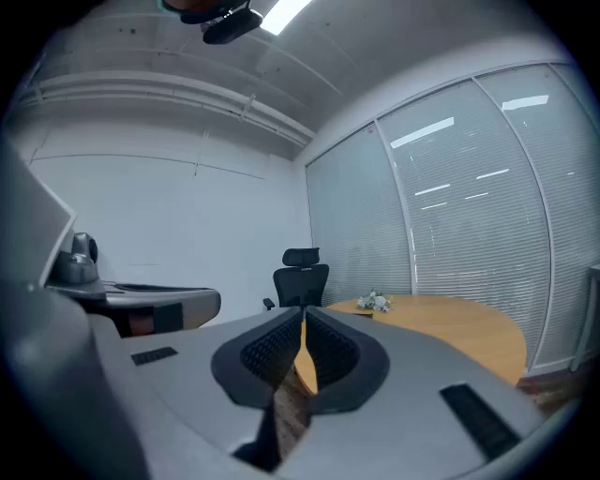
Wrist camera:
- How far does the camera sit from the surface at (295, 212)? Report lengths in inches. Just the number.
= 74
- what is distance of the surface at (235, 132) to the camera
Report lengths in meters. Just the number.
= 1.51
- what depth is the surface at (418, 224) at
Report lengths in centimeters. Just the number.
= 85
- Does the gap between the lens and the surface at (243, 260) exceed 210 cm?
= Nope
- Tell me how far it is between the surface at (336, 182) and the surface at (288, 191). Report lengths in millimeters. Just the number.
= 702
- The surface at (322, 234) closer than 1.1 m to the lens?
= Nope
